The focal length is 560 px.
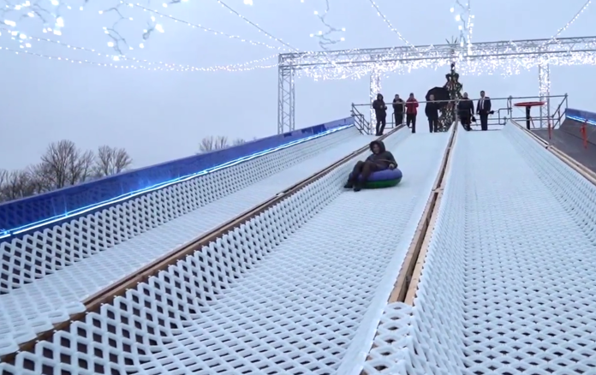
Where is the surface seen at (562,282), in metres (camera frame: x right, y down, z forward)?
(1.62, 0.58, 3.43)

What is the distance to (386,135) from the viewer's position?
12514 mm

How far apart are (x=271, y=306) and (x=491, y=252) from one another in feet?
5.98

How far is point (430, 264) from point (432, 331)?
30.5 inches

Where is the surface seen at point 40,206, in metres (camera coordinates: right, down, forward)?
(-2.04, 0.15, 4.47)

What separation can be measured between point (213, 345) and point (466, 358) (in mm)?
1233

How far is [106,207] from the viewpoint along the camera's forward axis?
5065 mm

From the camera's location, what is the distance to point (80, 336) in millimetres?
2706

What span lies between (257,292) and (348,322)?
824 millimetres

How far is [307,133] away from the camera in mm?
12143

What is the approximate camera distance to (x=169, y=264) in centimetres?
363

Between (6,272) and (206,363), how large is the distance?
1976mm

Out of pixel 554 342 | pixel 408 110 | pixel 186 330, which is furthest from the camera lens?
pixel 408 110

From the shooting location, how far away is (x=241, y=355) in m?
2.68

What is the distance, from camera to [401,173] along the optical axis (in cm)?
721

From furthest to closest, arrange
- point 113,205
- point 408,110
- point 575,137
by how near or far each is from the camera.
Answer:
point 408,110 → point 575,137 → point 113,205

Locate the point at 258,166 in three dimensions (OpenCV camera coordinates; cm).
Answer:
(-58, -31, 827)

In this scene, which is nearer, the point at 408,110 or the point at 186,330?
the point at 186,330

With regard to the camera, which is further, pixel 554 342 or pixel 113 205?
pixel 113 205

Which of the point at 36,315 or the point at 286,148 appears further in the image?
the point at 286,148

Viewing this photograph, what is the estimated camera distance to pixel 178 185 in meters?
6.13

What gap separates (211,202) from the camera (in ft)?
21.2

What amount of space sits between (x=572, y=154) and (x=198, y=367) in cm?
783
